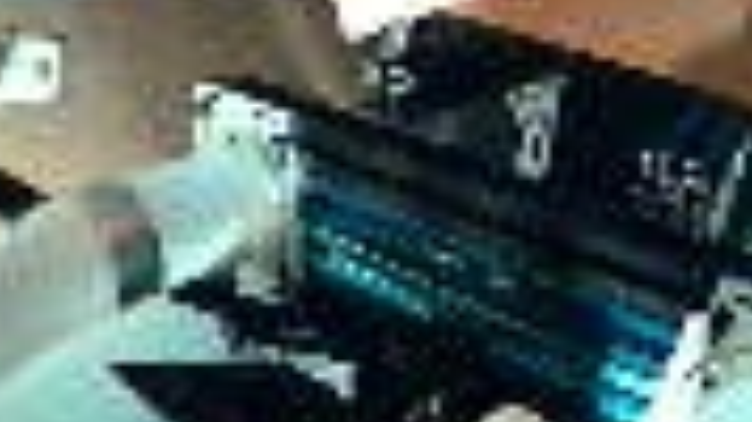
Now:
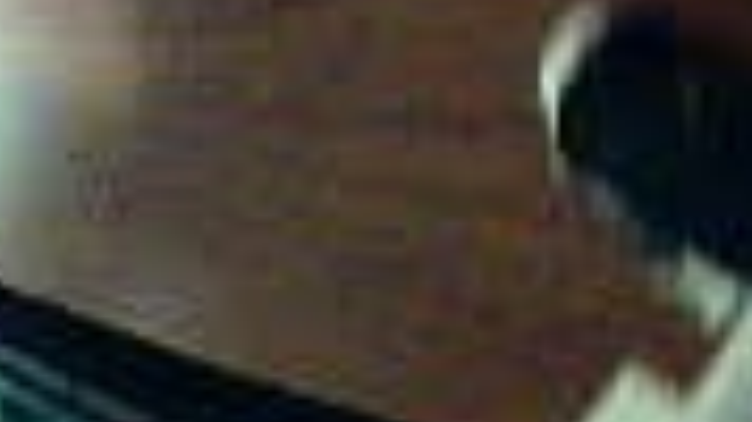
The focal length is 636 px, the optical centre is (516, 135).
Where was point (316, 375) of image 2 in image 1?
out of view
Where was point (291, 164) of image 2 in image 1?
out of view
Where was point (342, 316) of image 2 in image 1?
out of view
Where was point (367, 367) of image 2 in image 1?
out of view
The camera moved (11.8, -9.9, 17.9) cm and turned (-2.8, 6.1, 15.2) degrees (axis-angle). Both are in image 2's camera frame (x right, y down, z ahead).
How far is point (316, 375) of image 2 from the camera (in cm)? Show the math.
Same point in image 1: out of view, so can't triangulate
Depth ~ 10.5 cm
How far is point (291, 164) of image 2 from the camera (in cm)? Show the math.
Same point in image 1: out of view, so can't triangulate
Depth ~ 8.7 cm
